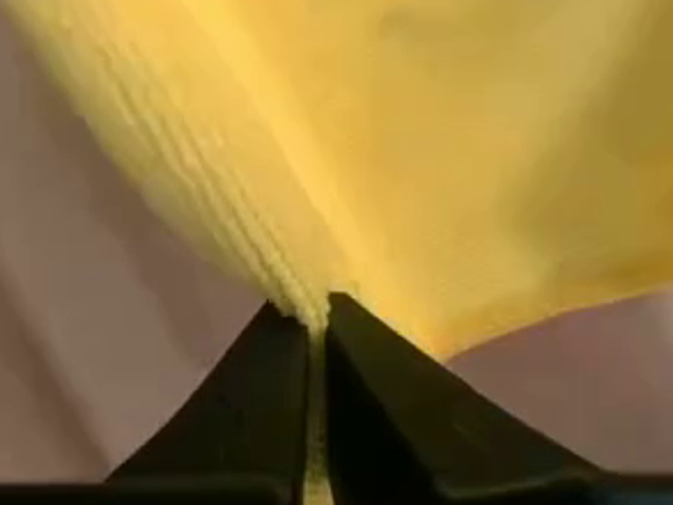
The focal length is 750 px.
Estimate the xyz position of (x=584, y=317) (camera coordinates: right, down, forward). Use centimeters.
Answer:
(4.5, 1.2, 14.6)

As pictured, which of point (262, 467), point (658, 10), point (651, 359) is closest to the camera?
point (262, 467)

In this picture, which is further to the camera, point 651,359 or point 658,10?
point 651,359

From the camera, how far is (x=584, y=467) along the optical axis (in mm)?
65

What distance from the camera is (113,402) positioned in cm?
18.1

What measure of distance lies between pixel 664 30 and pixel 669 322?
52 mm

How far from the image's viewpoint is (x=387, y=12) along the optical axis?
134 millimetres

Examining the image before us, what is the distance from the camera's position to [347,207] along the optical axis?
140 millimetres

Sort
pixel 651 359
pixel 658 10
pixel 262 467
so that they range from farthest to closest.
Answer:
pixel 651 359, pixel 658 10, pixel 262 467

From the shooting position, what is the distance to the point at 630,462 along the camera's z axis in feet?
0.51

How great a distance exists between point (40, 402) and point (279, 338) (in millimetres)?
123

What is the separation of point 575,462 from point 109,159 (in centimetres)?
12.3

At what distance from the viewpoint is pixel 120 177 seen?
16.1 cm

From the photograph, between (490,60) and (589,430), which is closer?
(490,60)

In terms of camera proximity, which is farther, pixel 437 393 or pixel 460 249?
pixel 460 249

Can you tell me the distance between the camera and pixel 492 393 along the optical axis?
0.16m

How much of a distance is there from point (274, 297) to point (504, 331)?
61 millimetres

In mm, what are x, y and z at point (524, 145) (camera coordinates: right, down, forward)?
(33, -19, 138)

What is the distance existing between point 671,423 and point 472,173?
61 mm

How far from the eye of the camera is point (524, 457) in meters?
0.07

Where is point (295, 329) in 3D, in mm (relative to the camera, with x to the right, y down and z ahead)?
(-5, 9, 93)

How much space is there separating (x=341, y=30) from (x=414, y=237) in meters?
0.04

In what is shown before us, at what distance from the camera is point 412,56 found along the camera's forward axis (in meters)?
0.14
